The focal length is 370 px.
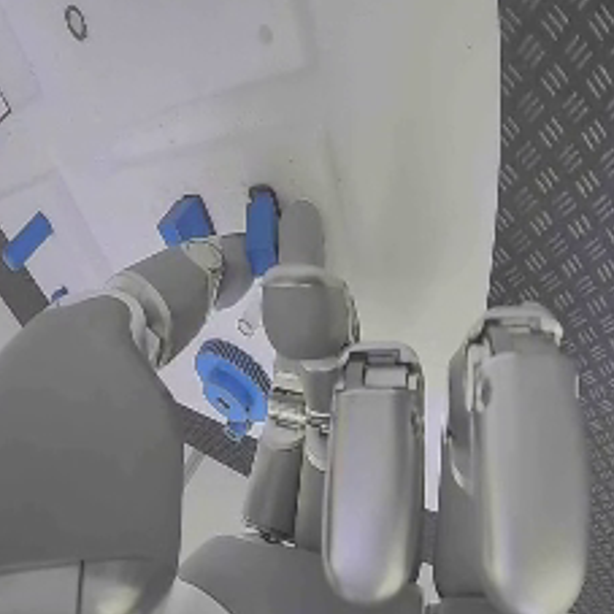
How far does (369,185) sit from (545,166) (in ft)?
0.182

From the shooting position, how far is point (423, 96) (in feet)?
0.308

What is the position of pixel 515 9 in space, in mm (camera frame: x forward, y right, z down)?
(79, 57, -61)

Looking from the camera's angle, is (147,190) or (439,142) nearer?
(439,142)

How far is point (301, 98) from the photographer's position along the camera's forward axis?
4.16 inches

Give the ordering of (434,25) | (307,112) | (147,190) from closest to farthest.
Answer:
(434,25) < (307,112) < (147,190)

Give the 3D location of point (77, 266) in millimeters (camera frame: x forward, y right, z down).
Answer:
(227, -162, -25)

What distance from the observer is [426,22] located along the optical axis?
82mm

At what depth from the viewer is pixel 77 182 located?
18.0 cm

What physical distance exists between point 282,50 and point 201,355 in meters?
0.160

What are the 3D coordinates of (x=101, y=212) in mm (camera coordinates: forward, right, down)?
(187, -117, -46)

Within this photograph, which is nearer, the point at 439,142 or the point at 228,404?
the point at 439,142

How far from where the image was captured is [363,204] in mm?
121

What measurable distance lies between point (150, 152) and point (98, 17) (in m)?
0.050

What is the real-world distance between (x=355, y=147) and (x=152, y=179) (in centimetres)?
9.3

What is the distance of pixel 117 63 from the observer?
117 millimetres

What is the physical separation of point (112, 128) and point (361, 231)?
11.3 centimetres

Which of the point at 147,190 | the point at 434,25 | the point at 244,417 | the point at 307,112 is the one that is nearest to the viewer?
the point at 434,25

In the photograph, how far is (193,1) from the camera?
3.70 inches

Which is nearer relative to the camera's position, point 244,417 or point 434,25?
point 434,25

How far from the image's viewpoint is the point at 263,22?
0.306 feet

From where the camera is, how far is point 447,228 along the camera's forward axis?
0.377 feet
